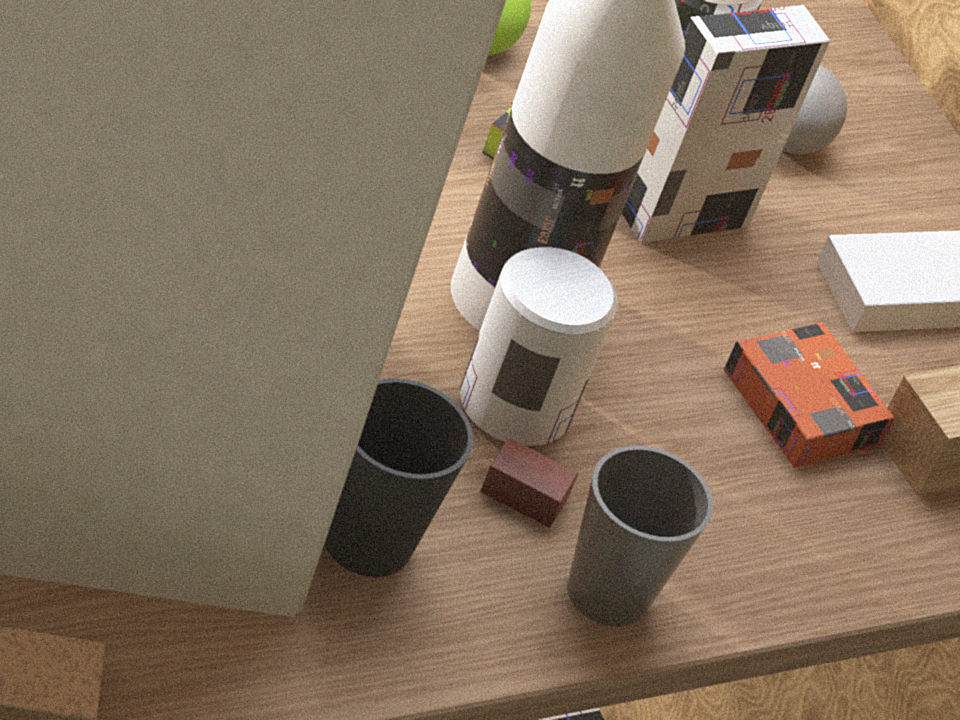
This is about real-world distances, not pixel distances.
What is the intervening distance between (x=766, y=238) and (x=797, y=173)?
82 millimetres

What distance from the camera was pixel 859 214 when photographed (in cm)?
207.6

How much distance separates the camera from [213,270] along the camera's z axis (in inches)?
58.56

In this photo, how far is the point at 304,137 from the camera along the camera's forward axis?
1.425m

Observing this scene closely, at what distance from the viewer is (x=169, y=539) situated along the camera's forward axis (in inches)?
64.33

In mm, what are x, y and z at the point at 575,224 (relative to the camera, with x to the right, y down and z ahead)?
(60, -84, 1817)

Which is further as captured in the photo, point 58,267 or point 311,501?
point 311,501

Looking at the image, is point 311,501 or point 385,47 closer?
point 385,47

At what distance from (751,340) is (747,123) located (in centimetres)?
14.9

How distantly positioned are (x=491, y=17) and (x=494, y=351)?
17.34 inches

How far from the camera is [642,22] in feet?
5.658

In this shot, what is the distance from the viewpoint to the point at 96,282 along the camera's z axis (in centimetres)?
149.1

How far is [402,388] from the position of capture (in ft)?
5.567

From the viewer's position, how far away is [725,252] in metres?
2.010

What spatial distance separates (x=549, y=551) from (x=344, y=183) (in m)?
0.399

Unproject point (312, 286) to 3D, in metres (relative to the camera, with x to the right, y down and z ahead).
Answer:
(-0.086, -0.038, 1.497)

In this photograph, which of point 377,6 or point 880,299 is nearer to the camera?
point 377,6
